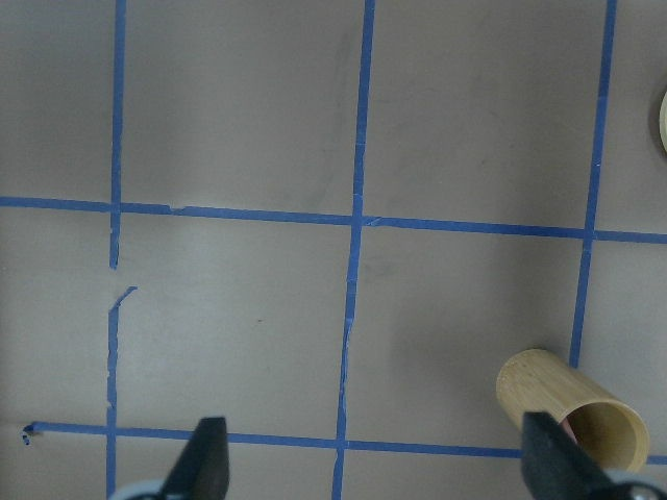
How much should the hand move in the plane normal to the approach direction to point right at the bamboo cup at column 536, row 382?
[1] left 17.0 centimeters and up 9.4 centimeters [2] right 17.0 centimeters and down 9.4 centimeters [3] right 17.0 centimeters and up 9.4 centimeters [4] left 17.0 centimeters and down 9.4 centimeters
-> [2] right 17.0 centimeters and down 9.4 centimeters
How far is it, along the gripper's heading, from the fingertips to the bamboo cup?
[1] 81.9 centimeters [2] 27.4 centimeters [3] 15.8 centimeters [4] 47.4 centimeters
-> [2] 27.4 centimeters
